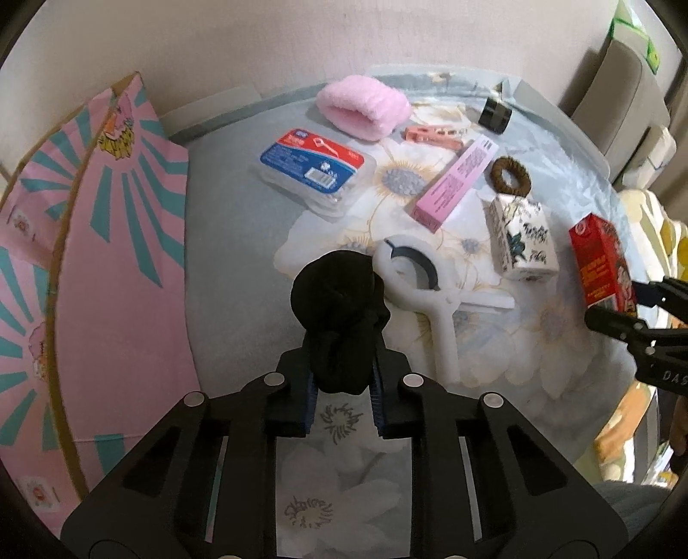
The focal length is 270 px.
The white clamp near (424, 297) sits 5.5 in from the camera.
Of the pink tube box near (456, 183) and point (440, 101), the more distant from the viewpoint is point (440, 101).
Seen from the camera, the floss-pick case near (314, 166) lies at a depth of 6.5 in.
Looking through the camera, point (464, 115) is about 8.5 in away.
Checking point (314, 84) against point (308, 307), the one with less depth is point (308, 307).
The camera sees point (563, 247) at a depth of 6.7 in.
